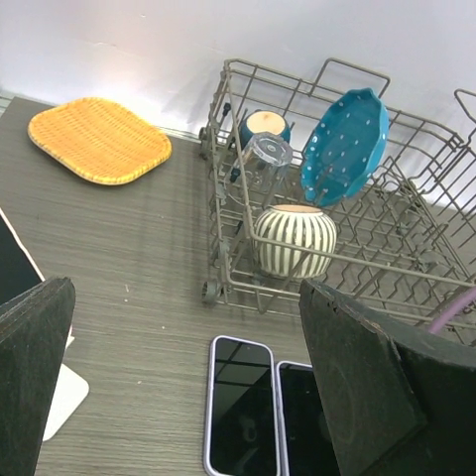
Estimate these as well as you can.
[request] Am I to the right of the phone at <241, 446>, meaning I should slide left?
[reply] No.
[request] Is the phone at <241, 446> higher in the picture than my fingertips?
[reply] No.
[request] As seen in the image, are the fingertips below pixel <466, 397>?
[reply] No.
